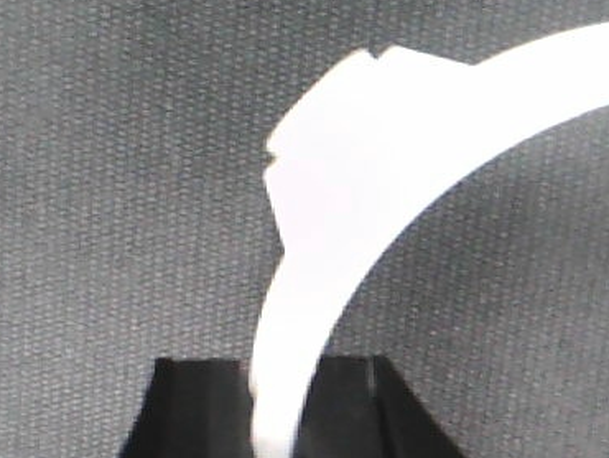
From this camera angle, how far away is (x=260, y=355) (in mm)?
111

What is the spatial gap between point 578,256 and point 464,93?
0.240 feet

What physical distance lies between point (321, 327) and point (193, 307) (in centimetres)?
7.5

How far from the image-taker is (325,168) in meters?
0.125

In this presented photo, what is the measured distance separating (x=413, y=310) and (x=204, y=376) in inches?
3.30

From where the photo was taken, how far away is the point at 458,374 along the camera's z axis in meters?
0.185

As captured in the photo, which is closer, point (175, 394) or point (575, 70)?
point (175, 394)

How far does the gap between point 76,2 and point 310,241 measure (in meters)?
0.084

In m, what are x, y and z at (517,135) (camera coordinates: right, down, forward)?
(0.030, -0.013, 0.115)

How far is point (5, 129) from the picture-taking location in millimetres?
174

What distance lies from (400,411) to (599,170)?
9.7 centimetres

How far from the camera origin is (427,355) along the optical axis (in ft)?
0.605

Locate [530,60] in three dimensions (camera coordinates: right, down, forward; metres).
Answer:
(0.034, -0.026, 0.124)

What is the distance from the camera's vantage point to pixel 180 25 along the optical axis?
16.9cm

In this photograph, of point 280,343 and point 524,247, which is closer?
point 280,343

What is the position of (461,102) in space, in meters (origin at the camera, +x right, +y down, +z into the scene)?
(0.023, -0.018, 0.118)

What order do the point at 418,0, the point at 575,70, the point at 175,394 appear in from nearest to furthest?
1. the point at 175,394
2. the point at 575,70
3. the point at 418,0

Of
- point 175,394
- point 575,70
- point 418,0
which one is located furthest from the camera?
point 418,0

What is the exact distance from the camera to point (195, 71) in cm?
17.1

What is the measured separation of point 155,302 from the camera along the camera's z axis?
0.182m

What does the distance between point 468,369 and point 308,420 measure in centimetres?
9.1

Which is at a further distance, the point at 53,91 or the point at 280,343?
the point at 53,91

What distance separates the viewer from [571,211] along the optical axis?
17.7 centimetres
